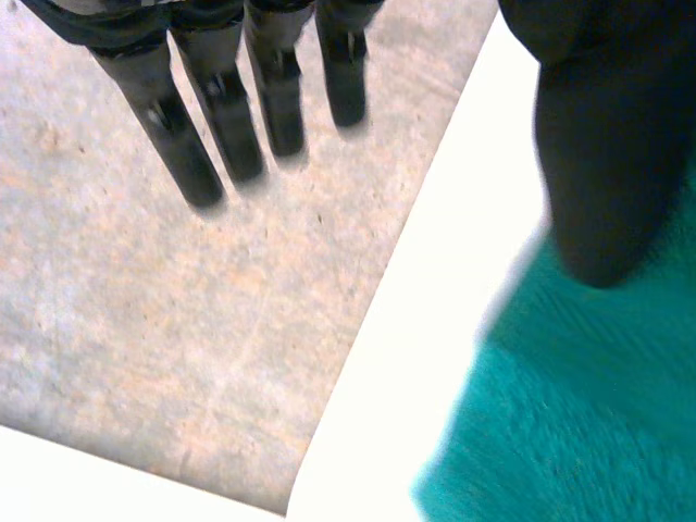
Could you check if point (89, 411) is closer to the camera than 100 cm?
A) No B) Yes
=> B
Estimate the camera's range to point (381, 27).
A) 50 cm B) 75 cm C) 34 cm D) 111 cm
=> A
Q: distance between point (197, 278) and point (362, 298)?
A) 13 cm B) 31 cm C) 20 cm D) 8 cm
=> C
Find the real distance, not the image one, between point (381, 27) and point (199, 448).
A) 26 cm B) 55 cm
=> B
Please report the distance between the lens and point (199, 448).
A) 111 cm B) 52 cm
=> B
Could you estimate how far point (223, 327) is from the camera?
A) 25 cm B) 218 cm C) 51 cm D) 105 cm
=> C
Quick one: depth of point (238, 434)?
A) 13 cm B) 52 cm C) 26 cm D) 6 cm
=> B
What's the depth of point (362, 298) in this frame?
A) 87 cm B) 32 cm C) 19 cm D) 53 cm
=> D
